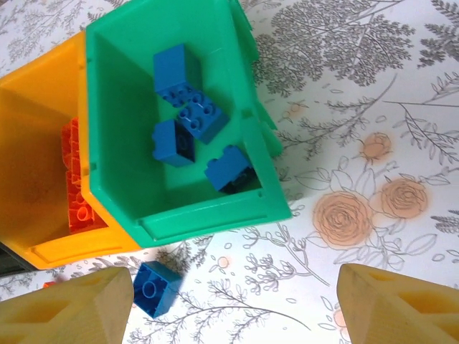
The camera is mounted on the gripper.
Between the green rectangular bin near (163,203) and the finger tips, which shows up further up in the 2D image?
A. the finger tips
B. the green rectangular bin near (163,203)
B
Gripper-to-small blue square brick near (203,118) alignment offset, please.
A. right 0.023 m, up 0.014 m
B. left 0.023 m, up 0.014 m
B
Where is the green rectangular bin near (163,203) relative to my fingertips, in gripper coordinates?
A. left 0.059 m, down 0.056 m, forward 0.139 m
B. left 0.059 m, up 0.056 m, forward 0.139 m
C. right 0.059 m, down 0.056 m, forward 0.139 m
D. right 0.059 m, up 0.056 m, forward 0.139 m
A
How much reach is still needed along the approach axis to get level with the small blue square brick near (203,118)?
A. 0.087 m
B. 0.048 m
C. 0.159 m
C
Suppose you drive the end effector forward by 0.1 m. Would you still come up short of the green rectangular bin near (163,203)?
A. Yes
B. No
A
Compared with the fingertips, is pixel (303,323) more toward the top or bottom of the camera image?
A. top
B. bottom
B
